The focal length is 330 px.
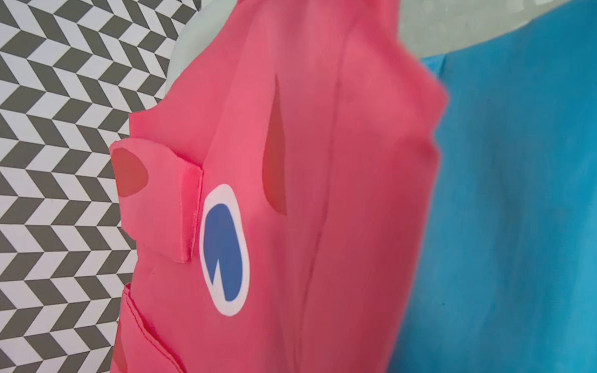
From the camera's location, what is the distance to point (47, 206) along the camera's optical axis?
0.307 meters

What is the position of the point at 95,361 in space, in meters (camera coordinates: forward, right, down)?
(0.328, -0.213, 0.172)

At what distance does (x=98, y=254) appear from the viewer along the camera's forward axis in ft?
1.100

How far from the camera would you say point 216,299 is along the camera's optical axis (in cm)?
12.9

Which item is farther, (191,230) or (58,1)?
(58,1)

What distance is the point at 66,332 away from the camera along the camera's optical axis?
31.1cm

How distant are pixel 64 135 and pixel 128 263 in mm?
140

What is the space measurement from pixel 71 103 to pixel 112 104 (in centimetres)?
3.8

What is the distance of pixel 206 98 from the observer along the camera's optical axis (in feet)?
0.496

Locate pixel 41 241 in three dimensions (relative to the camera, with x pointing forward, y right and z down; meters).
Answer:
(0.302, -0.245, 0.050)

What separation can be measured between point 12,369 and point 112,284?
104 mm

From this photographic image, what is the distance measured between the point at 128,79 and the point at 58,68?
65 millimetres

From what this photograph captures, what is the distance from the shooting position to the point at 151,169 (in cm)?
15.4

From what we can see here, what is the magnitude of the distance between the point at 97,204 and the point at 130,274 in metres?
0.080

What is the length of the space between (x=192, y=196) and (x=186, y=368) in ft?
0.245

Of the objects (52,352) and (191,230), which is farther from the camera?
(52,352)

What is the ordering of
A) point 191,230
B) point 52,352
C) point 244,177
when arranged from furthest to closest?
point 52,352
point 191,230
point 244,177

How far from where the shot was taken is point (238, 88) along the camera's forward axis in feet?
0.389

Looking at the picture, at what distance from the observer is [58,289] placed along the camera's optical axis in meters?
0.309

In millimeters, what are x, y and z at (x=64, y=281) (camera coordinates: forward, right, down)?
(313, -232, 89)

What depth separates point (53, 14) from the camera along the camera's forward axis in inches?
12.57

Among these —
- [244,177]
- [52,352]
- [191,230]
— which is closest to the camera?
[244,177]
